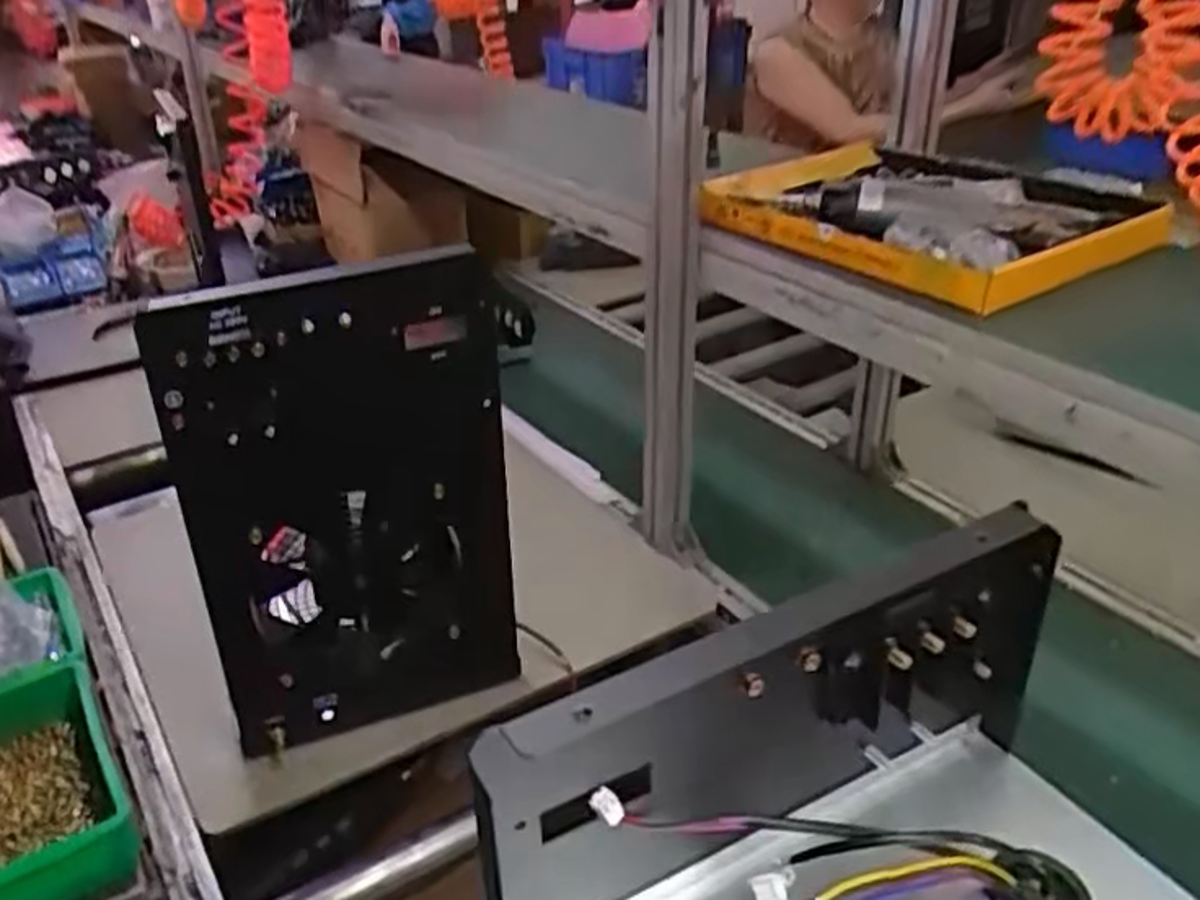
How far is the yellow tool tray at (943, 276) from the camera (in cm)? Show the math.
Endpoints: (705, 181), (1113, 267)
Physical size: about 43.2 cm
Apparent size = sqrt((1113 - 705)^2 + (267 - 181)^2) = 417 px
Focal length: about 1010 px
Distance from the camera = focal length * physical size / apparent size = 1010 * 43.2 / 417 = 104.6 cm
